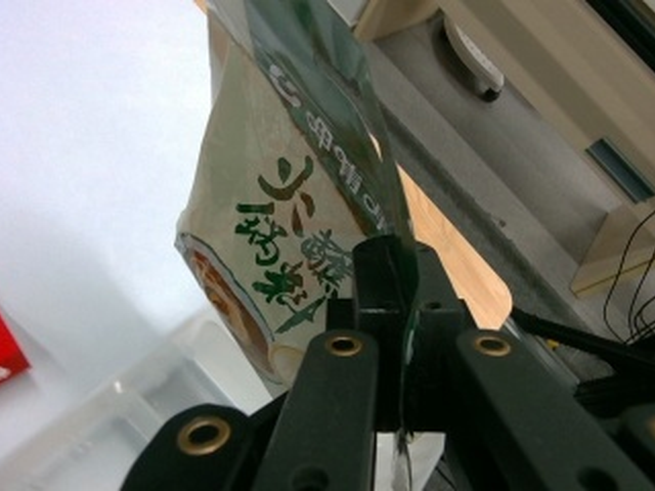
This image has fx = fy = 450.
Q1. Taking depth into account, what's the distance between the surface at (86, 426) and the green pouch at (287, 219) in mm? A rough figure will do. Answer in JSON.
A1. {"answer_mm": 199}

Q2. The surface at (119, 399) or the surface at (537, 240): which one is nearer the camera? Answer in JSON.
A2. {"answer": "surface at (119, 399)"}

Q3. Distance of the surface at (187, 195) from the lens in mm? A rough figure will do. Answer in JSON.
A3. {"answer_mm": 343}

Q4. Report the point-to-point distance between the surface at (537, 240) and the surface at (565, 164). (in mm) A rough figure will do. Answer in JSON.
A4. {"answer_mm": 510}

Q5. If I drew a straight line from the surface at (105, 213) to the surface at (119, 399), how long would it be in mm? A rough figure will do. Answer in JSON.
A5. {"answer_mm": 125}

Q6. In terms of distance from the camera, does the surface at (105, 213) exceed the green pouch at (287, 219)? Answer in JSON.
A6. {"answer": true}

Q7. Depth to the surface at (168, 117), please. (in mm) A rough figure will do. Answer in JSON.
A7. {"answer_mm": 369}

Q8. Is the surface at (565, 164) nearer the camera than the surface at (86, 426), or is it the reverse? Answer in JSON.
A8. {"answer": "surface at (86, 426)"}

